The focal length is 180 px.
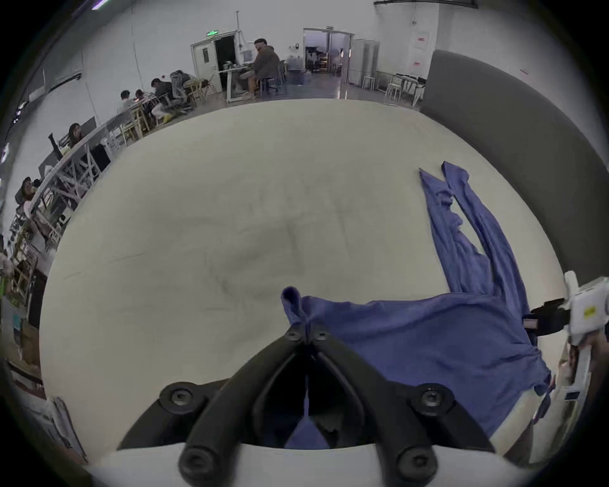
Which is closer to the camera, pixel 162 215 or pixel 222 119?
pixel 162 215

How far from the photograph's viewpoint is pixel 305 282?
0.697ft

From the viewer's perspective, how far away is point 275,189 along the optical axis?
306 mm

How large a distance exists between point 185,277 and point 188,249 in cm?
4.7

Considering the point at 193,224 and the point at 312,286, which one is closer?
the point at 312,286

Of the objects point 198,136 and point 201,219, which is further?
point 198,136

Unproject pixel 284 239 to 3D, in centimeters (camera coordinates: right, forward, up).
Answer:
(-2.8, 24.7, 0.6)

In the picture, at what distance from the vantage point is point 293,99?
2.458 ft

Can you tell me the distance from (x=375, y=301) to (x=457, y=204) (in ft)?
1.040

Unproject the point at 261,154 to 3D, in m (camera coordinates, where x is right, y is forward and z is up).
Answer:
(-0.102, 0.380, 0.208)

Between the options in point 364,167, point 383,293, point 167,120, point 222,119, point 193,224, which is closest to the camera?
point 383,293

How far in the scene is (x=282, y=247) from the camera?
0.240m

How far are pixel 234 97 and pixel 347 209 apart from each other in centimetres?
425.7

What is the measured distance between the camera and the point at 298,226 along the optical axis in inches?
10.24

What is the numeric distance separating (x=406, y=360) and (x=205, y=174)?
47.0 cm

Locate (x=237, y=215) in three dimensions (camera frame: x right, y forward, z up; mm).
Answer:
(-107, 272, 46)

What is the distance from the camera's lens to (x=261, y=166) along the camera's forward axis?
35.0 cm

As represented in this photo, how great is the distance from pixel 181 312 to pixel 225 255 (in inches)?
3.88

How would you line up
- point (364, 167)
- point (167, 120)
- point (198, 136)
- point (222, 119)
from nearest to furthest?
1. point (364, 167)
2. point (198, 136)
3. point (222, 119)
4. point (167, 120)

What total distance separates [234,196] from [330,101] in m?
0.807

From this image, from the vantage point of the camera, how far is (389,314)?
16.6 centimetres

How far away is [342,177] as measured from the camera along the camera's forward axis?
32.9 cm

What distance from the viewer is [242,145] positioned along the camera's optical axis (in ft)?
1.361
